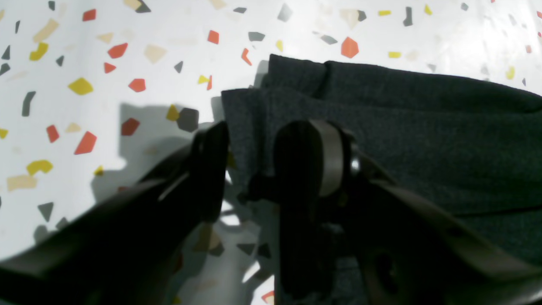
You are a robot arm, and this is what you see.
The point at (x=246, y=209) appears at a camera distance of 0.135 m.
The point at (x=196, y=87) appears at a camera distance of 0.141 m.
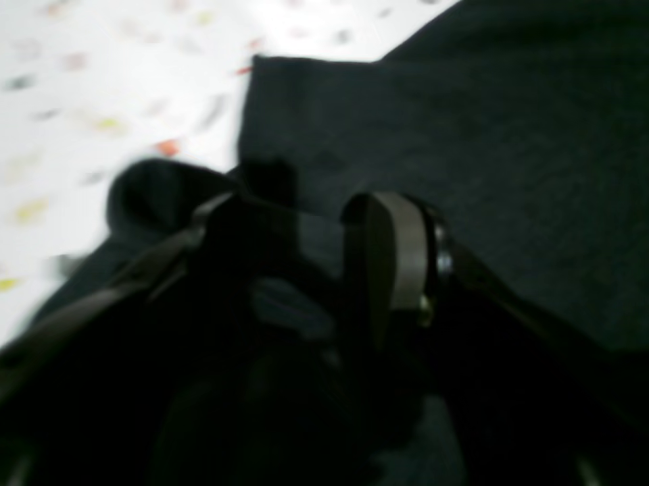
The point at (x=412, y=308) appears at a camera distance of 0.085 m.
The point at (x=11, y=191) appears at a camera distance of 0.137 m.
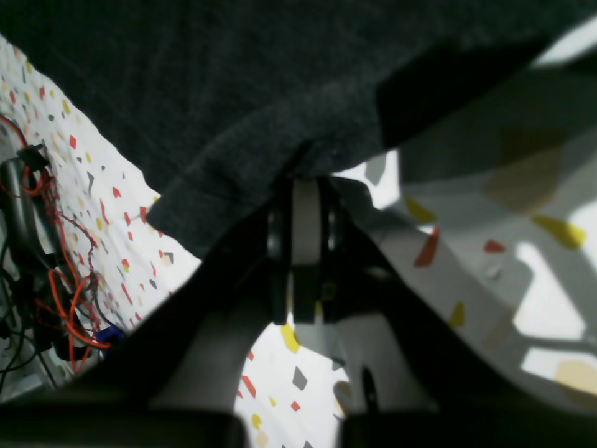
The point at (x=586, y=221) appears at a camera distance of 0.071 m.
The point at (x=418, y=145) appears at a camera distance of 0.091 m.
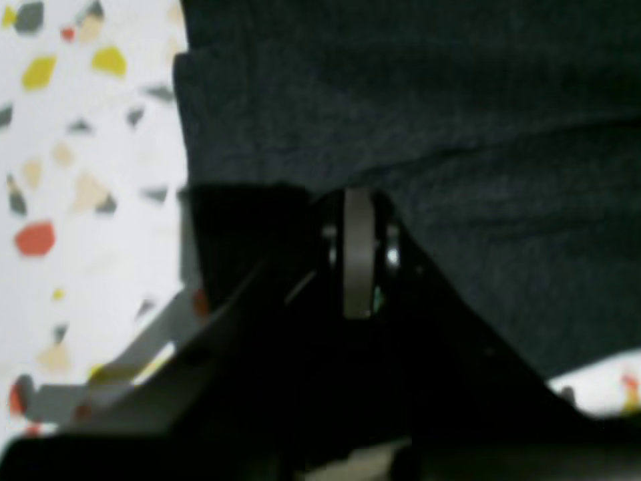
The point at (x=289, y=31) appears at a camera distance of 0.122 m.
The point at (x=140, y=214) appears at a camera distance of 0.128 m.
